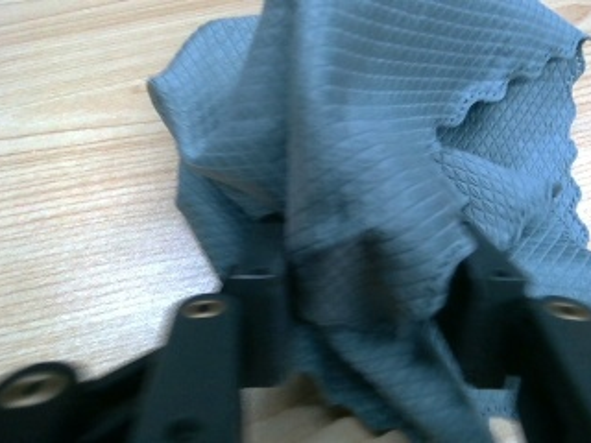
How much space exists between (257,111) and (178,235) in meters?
0.052

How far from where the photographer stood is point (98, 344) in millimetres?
107

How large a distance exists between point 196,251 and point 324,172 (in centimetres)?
5.8

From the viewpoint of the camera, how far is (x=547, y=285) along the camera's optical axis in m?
0.092

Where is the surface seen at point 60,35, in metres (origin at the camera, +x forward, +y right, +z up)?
(0.162, -0.092, 0.073)

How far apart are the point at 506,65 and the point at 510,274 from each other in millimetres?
56

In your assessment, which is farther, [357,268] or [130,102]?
[130,102]

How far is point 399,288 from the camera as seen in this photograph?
0.072 metres

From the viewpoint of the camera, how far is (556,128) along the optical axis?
101 mm

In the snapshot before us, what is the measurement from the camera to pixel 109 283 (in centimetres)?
11.4

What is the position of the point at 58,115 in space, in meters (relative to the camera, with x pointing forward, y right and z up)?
(0.143, -0.082, 0.037)

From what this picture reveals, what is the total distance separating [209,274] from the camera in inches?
4.21

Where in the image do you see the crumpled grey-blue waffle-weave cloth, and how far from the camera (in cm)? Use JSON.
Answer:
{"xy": [373, 146], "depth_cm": 7.2}

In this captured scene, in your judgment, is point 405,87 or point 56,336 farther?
point 56,336

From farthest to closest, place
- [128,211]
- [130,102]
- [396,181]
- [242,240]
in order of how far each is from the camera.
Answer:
[130,102] > [128,211] > [242,240] > [396,181]

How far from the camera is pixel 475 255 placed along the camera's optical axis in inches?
2.89

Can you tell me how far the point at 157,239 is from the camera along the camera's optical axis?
120mm
